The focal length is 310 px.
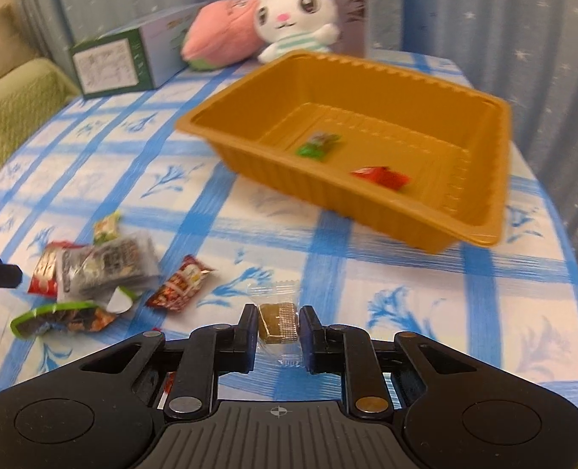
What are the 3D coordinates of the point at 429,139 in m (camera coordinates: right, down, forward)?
(0.158, -0.106, 0.323)

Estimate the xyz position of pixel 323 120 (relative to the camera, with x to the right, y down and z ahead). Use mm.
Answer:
(41, -134, 358)

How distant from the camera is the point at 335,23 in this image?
371mm

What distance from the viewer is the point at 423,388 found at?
0.204 feet

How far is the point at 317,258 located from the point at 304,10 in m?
0.333

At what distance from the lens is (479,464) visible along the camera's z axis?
0.117ft

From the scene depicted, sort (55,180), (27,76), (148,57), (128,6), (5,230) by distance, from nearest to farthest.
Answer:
(5,230) → (55,180) → (148,57) → (128,6) → (27,76)

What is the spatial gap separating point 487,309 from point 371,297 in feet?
0.295

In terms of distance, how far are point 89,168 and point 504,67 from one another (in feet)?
2.506

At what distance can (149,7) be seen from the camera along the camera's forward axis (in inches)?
28.77

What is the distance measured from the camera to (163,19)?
1.498ft

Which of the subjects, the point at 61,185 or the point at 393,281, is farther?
the point at 61,185

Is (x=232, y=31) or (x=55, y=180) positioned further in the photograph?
(x=232, y=31)

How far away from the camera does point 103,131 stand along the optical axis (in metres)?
0.410

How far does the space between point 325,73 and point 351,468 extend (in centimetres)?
39.0

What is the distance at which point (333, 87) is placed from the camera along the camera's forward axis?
35.7 centimetres

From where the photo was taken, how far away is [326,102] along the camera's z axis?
1.227ft

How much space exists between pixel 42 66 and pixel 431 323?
1608 millimetres

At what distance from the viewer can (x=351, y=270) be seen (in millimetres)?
229

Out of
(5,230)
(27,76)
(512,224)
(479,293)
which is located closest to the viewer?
(479,293)

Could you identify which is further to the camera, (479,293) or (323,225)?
(323,225)

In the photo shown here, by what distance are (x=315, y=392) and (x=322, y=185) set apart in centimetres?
14.3

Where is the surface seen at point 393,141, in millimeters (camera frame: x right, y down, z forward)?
(114, -101, 324)
